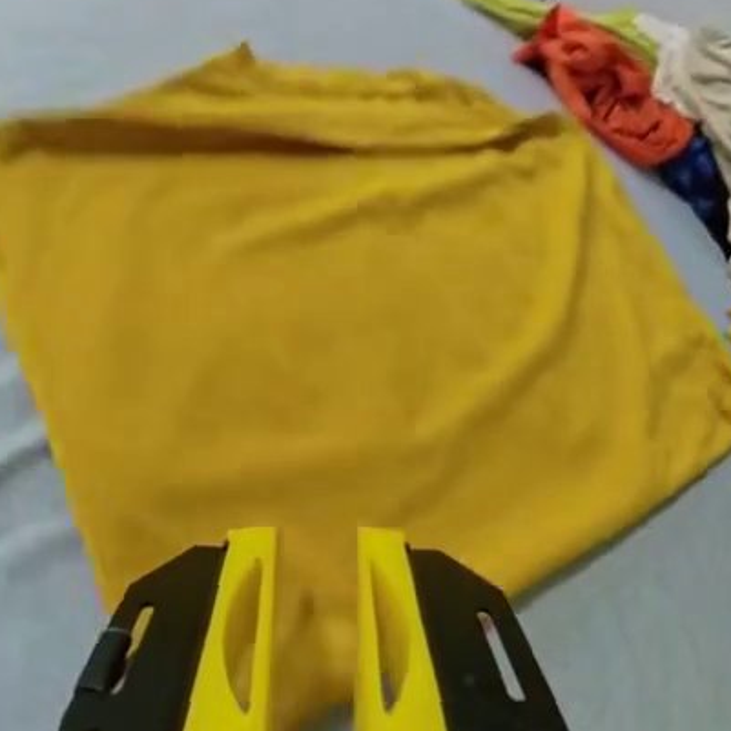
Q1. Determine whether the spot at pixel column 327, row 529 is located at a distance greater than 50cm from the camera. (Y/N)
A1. N.

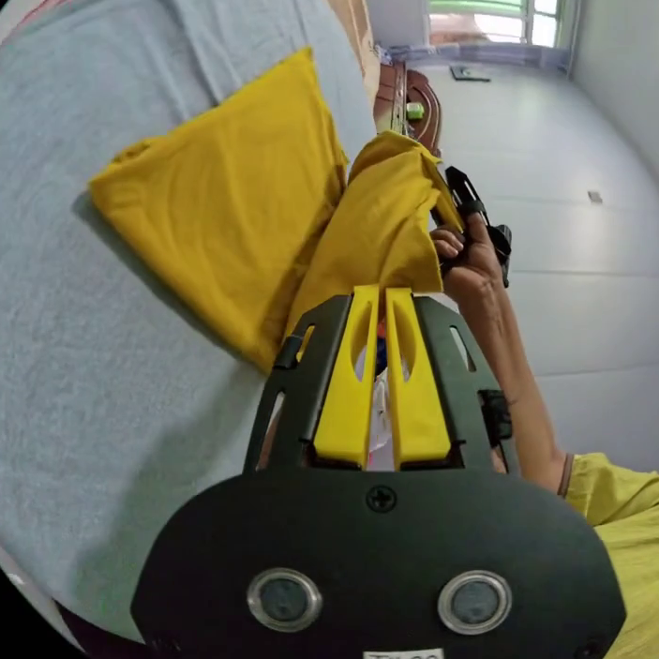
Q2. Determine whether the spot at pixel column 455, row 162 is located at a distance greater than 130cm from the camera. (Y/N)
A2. Y.

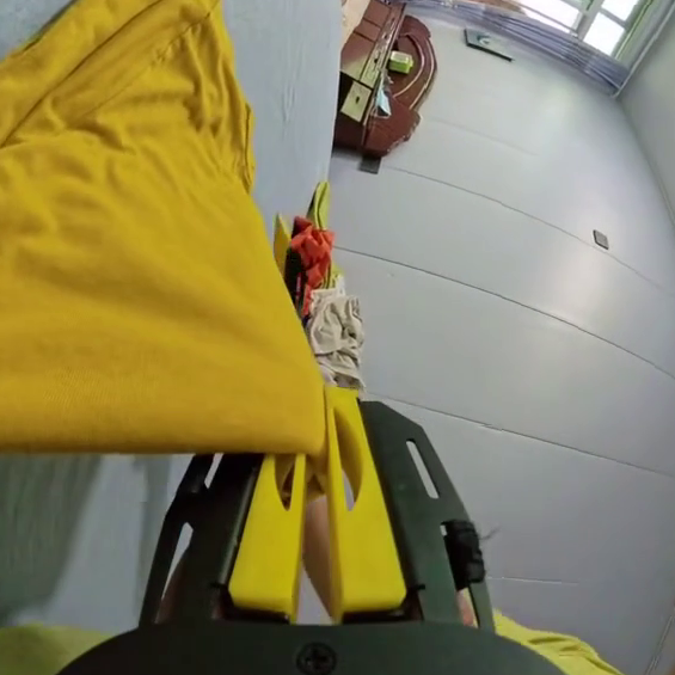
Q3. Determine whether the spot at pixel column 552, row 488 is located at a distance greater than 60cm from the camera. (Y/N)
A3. Y.

